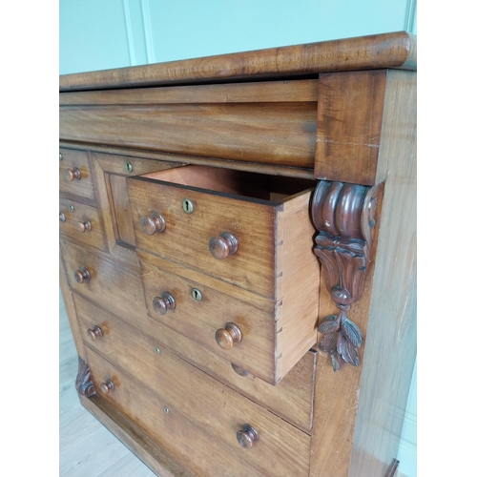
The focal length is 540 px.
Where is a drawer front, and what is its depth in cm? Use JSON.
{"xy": [202, 119], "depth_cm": 107.0}
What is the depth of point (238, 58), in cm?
90.9
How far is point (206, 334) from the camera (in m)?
1.058
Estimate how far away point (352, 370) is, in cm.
106.4
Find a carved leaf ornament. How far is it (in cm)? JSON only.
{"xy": [343, 260], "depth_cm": 94.9}
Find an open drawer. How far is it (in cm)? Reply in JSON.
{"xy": [234, 252], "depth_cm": 93.2}
